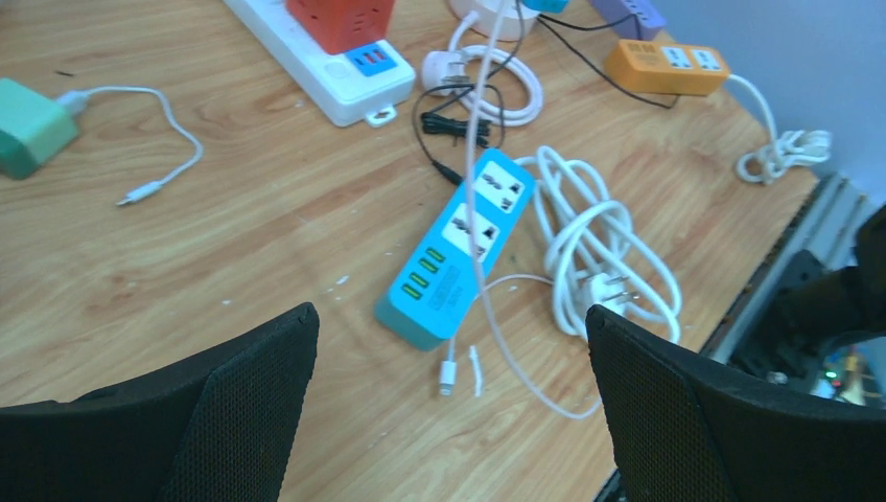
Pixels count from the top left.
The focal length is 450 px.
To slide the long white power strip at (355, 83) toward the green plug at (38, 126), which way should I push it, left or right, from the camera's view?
left
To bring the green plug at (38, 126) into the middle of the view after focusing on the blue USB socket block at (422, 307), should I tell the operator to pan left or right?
left
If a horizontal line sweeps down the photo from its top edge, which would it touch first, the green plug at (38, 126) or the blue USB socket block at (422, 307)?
the green plug
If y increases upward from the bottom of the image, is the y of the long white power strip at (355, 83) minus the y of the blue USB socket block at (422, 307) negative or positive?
positive
